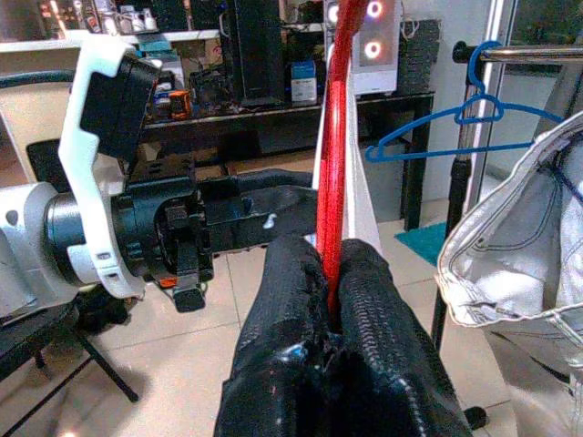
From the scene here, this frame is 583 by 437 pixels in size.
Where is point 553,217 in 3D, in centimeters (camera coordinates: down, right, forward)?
(0.4, 29.5, 41.0)

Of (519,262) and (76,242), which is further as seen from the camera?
(519,262)

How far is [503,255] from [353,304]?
442 millimetres

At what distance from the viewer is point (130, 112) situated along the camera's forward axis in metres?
0.140

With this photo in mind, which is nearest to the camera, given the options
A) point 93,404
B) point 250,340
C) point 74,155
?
point 250,340

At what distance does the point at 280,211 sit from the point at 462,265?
1.100 feet

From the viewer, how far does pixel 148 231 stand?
0.521 ft

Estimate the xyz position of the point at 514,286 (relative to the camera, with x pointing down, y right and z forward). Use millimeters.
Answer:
(86, 268, 439)

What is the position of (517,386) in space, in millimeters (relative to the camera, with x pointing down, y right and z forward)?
(234, 310, 500)

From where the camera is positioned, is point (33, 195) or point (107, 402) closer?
point (33, 195)

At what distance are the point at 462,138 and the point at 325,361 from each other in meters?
0.650

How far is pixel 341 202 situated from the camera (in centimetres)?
7.9

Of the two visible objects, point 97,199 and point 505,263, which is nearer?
point 97,199

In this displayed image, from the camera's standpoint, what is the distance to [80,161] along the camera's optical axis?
14.3cm

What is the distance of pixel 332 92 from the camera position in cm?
8.8

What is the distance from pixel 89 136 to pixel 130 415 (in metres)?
1.067

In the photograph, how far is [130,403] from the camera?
100.4 cm

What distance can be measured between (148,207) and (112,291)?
0.142 ft

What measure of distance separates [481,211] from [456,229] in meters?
0.033

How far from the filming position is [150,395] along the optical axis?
102.0 cm

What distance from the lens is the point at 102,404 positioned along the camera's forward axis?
1.009 m

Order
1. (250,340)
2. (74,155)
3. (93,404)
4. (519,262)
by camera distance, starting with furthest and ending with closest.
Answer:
1. (93,404)
2. (519,262)
3. (74,155)
4. (250,340)

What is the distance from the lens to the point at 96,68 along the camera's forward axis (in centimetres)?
13.2
